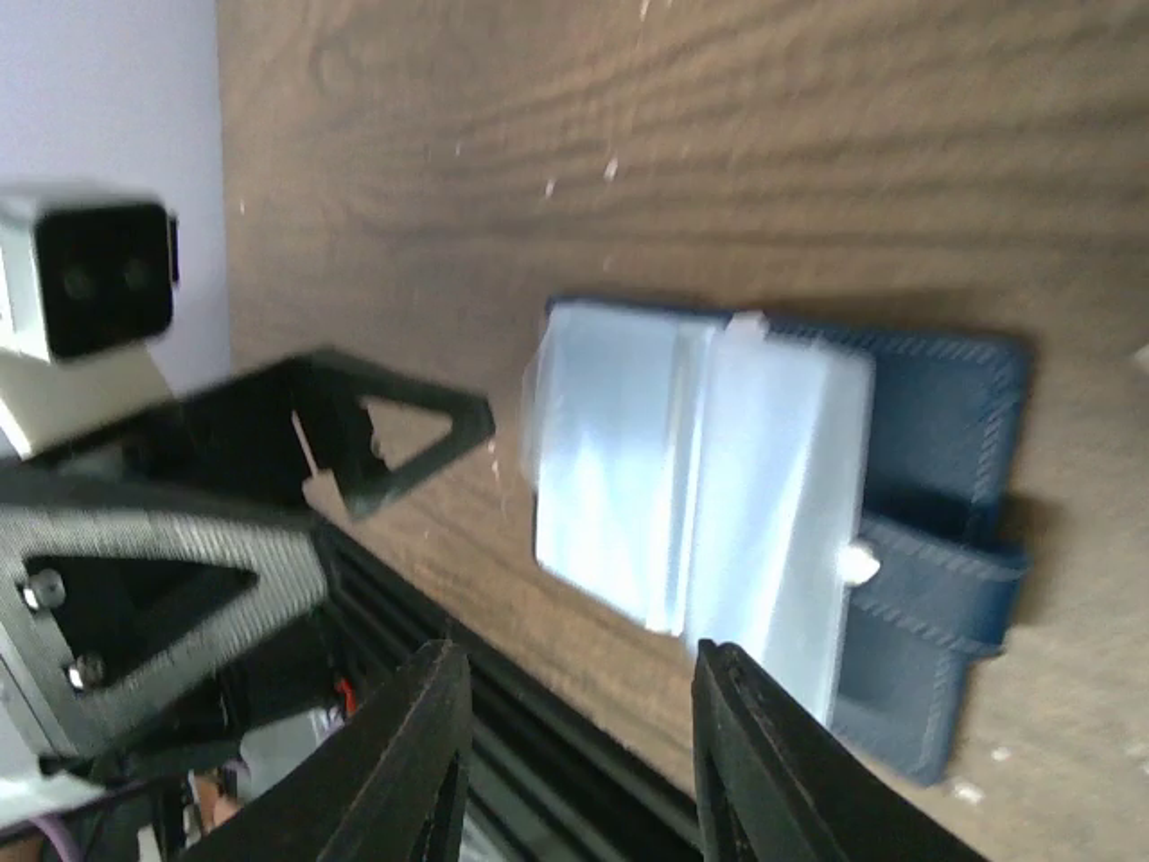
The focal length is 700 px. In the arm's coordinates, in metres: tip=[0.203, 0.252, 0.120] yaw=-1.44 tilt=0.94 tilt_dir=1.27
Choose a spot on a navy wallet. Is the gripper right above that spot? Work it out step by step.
Navy wallet: pixel (930, 615)
Spot straight below the gripper: (889, 572)
Offset right in the picture: about 0.008 m
Offset up in the picture: about -0.007 m
Picture right, in the arm's axes = (cos(yaw), sin(yaw)) = (cos(-1.44), sin(-1.44)) = (0.130, -0.991)
Picture up, in the arm's axes = (-sin(yaw), cos(yaw)) = (0.991, 0.130)
Move = offset right * picture right + offset up * picture up = 0.008 * (0.130, -0.991) + (-0.007) * (0.991, 0.130) = (-0.006, -0.009) m
New position = tip + move = (0.203, 0.252) + (-0.006, -0.009) = (0.197, 0.243) m
Distance to move = sqrt((-0.006)^2 + (-0.009)^2) = 0.011 m
Lined up (within 0.02 m)? 0.011 < 0.02, so yes
